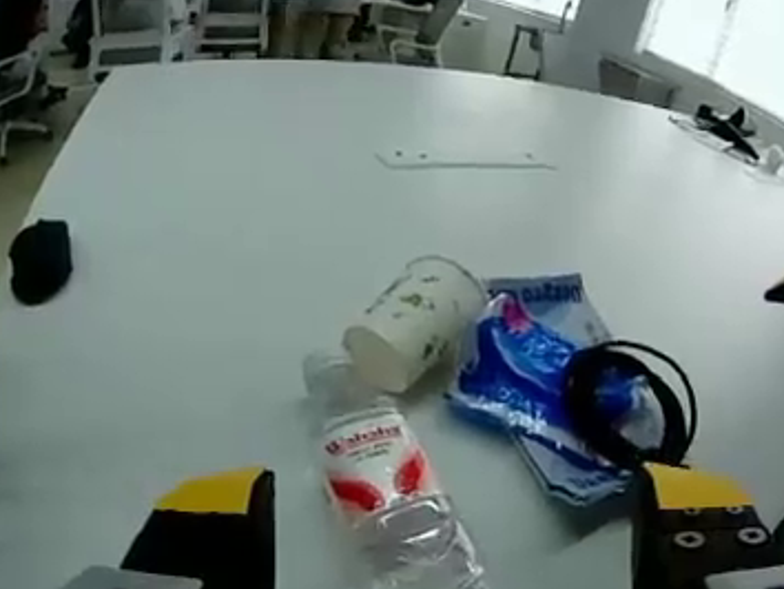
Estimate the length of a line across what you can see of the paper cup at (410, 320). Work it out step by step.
Actual span ≈ 5.3 cm
Opposite edges: (381, 293), (443, 350)
Span in pixels = √((443 − 381)² + (350 − 293)²) = 84 px
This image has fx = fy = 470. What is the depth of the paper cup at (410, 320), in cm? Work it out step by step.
Distance from the camera = focal length × actual span / span in pixels = 470 × 5.3 / 84 = 29.7 cm
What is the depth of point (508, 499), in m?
0.253
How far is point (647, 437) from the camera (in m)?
0.278
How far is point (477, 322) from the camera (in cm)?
30.7
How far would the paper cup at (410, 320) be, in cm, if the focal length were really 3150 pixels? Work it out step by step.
Distance from the camera = focal length × actual span / span in pixels = 3150 × 5.3 / 84 = 198.8 cm
